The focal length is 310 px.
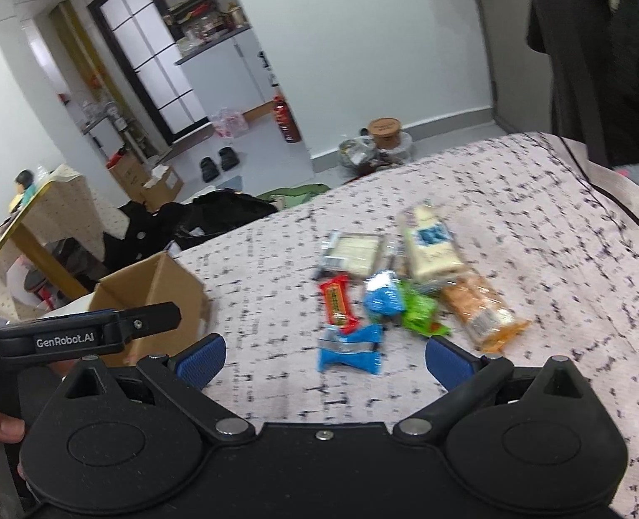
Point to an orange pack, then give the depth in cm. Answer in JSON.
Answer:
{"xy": [479, 312], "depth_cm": 23.0}

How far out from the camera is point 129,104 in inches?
96.83

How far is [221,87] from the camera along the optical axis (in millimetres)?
2144

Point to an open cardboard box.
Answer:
(149, 287)

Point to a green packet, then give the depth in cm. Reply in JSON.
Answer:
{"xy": [419, 312], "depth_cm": 24.7}

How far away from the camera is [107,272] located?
128.3cm

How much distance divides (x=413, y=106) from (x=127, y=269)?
1318 millimetres

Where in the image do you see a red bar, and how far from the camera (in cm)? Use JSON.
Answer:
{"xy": [336, 302], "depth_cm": 30.8}

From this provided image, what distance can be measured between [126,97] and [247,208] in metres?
2.54

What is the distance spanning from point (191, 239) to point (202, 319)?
0.74 meters

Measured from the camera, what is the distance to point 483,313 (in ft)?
0.75

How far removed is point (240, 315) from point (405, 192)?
260 mm

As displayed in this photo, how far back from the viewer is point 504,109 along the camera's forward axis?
3.651 feet

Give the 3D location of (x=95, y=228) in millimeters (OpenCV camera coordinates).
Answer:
(-912, -127, 1027)

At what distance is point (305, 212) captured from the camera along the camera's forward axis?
0.44 m

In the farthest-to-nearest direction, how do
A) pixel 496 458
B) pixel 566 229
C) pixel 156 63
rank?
pixel 156 63, pixel 566 229, pixel 496 458

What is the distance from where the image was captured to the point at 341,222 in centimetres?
40.0

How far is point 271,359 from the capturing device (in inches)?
12.35

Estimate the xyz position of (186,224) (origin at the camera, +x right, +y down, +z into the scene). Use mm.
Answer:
(-494, -132, 1079)

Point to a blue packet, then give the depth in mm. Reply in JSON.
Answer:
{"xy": [350, 358], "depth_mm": 262}

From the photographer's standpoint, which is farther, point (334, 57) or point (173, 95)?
point (173, 95)

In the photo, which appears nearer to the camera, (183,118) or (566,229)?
(566,229)
